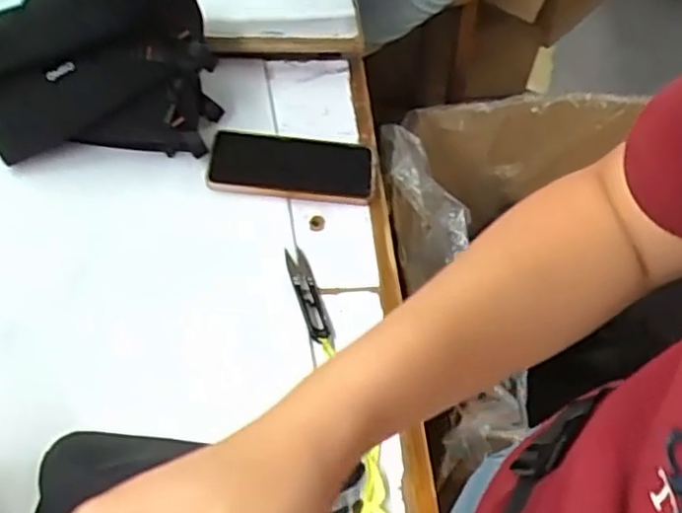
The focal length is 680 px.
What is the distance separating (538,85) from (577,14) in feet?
1.055

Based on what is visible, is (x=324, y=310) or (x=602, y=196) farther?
(x=324, y=310)

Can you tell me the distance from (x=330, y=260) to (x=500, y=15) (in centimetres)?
100.3

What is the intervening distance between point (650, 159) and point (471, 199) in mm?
857

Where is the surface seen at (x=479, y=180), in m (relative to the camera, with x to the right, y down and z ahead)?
(0.229, -0.126, 1.130)

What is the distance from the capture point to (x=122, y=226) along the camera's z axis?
67.7 centimetres

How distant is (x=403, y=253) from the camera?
2.717 ft

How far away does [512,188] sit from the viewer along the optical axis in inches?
46.69

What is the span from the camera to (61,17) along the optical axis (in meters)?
0.619

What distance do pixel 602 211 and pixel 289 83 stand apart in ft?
1.681

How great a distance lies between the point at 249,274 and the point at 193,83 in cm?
21.8

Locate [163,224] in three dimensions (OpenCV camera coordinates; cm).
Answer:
(-17.5, -3.2, 67.4)

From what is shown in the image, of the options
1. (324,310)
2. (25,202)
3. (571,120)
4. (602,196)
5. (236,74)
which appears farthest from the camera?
(571,120)

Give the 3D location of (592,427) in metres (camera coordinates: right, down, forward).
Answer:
(0.112, 0.076, 0.305)

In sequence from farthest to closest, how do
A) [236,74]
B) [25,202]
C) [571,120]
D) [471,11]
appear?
[471,11]
[571,120]
[236,74]
[25,202]

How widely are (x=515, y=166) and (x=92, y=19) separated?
0.741 metres

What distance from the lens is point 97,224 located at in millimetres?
675

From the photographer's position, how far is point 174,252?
67.0cm

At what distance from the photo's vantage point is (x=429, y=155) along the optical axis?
1.030 meters

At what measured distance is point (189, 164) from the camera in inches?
27.20

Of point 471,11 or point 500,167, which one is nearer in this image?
point 500,167

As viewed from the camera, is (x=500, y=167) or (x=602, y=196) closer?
(x=602, y=196)

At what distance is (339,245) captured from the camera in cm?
65.7
